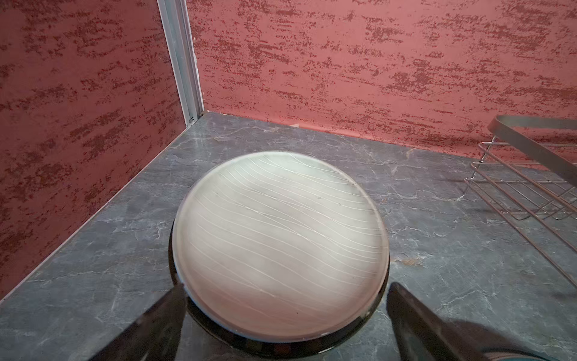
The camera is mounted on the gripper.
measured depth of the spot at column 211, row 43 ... 0.39 meters.
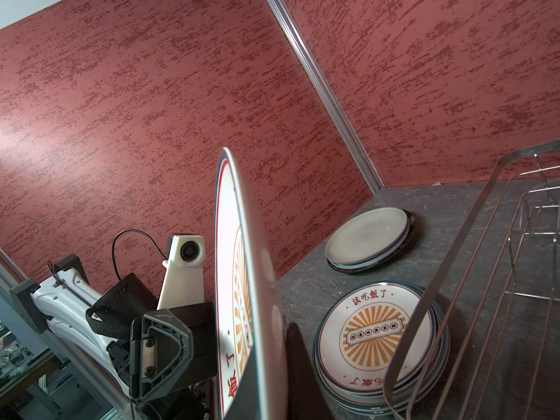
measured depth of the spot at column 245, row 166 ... 0.76 meters.
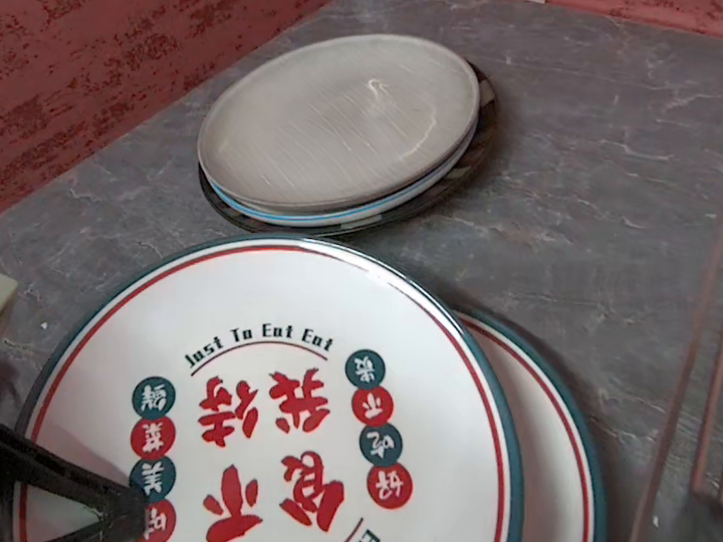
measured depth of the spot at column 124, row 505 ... 0.27 meters.
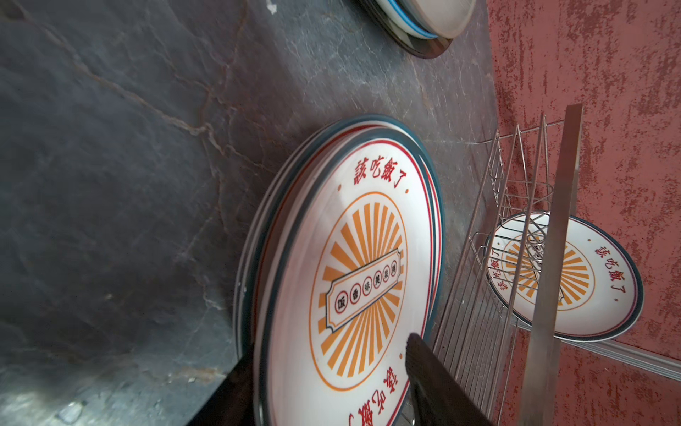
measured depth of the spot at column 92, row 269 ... 0.09 meters.
